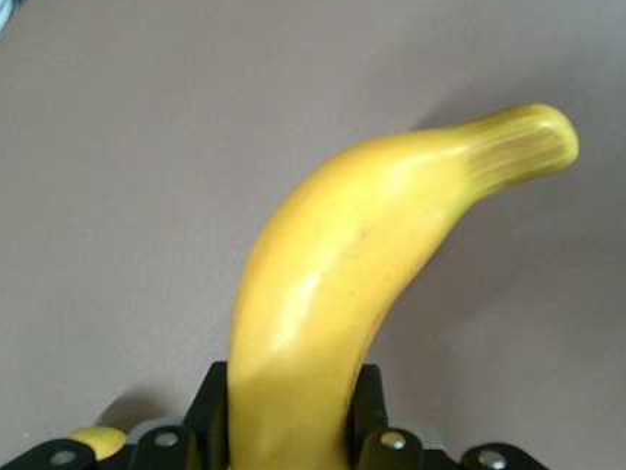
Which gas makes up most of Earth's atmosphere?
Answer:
Nitrogen
Depth reading at point (x=15, y=450)?
Answer:
27.2 centimeters
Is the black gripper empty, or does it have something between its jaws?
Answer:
It has a yellow object between its jaws.
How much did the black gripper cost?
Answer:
Can't tell from the photo.
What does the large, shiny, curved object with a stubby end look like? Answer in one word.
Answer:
Banana
From where this photo was taken, how far away is the banana @ (x=353, y=267)?
Answer:
12.8 centimeters
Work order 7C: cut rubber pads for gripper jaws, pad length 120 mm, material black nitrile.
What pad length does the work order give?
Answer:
120 mm
